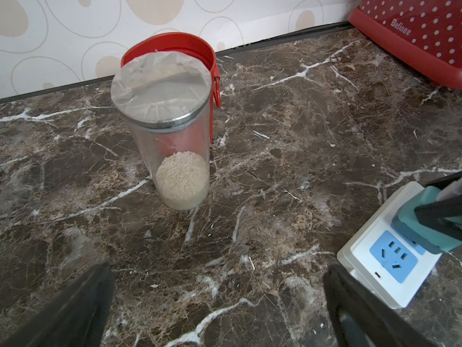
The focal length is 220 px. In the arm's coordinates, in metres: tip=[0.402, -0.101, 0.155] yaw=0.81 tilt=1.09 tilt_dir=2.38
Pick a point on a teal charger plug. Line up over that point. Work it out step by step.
Teal charger plug: pixel (426, 237)
Where the gripper would land: (214, 299)
Error right in the picture ≈ 0.191 m
Error up in the picture ≈ 0.041 m
Picture right, in the arm's axes = (cos(yaw), sin(yaw)) = (cos(0.81), sin(0.81)) = (0.689, 0.724)
Picture up, in the arm's axes = (-sin(yaw), cos(yaw)) = (-0.724, 0.689)
Move = error right × picture right + error up × picture up = 0.191 × (0.689, 0.724) + 0.041 × (-0.724, 0.689) = (0.102, 0.167) m
Target = tip + move = (0.402, -0.101) + (0.102, 0.167) = (0.504, 0.066) m
Distance to move = √(0.102² + 0.167²) = 0.196 m
Lined up already (within 0.02 m)? 0.196 ≥ 0.02, so no
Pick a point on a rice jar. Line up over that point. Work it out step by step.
Rice jar: pixel (161, 86)
Where the gripper would land: (214, 299)
Error right in the picture ≈ -0.037 m
Error up in the picture ≈ 0.107 m
Picture right, in the arm's axes = (cos(yaw), sin(yaw)) = (cos(0.81), sin(0.81)) = (0.689, 0.724)
Picture up, in the arm's axes = (-sin(yaw), cos(yaw)) = (-0.724, 0.689)
Move = error right × picture right + error up × picture up = -0.037 × (0.689, 0.724) + 0.107 × (-0.724, 0.689) = (-0.103, 0.047) m
Target = tip + move = (0.402, -0.101) + (-0.103, 0.047) = (0.299, -0.054) m
Distance to move = √((-0.103)² + 0.047²) = 0.113 m
Lined up already (within 0.02 m)? 0.113 ≥ 0.02, so no
